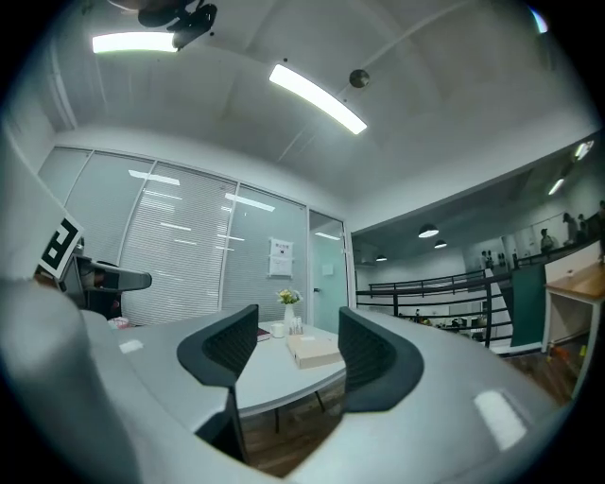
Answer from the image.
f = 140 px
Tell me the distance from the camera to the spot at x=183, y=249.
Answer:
117 centimetres
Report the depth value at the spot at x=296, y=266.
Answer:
184 centimetres
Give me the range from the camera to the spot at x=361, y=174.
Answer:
259 centimetres
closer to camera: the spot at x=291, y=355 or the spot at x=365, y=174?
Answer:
The spot at x=291, y=355
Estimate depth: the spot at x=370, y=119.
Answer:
170 centimetres
